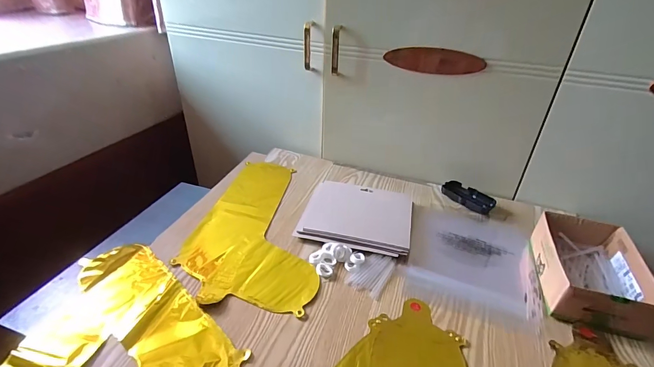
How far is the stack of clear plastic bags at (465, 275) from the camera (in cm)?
60.7
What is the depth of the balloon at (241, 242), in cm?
65.9
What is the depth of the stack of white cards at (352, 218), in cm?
67.0
